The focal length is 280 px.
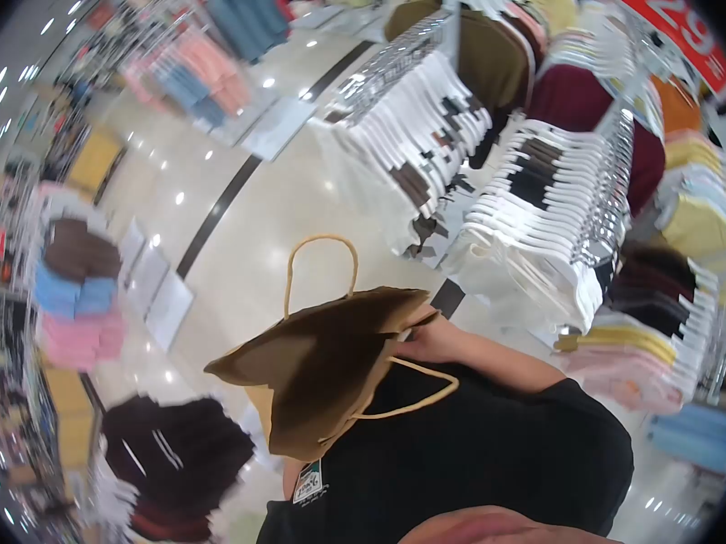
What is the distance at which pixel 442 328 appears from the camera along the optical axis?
0.374 meters

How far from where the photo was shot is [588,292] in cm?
42.5

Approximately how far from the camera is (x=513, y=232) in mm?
464

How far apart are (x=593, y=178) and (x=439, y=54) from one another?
433mm

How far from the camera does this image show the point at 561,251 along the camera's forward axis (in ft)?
1.259

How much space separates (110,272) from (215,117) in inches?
46.72

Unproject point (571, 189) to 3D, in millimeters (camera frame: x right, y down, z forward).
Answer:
(405, -161, 414)

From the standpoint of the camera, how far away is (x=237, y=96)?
4.396ft

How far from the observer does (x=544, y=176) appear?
46.9 cm

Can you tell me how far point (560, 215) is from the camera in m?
0.414

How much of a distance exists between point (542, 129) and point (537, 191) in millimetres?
190

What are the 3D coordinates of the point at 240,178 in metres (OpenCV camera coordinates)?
(-1.001, -0.770, 2.047)

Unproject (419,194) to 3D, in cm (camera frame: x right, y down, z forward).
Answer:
(11.5, -15.7, 54.6)

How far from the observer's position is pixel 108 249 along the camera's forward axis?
1180 mm

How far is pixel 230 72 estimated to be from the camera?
3.764ft
